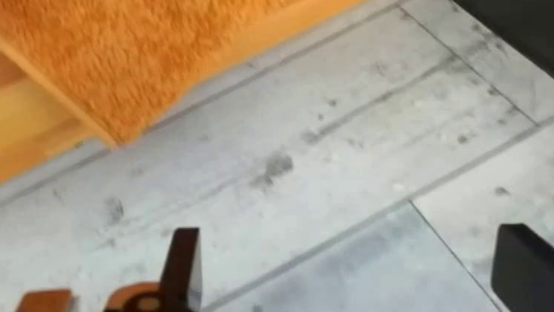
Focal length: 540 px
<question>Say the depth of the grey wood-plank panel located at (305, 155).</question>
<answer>~0.25 meters</answer>
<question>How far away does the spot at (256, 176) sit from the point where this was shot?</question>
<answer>~0.25 meters</answer>
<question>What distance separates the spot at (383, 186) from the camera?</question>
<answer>~0.23 meters</answer>
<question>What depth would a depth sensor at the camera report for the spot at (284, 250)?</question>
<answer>~0.22 meters</answer>
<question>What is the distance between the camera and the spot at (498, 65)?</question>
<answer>~0.26 meters</answer>
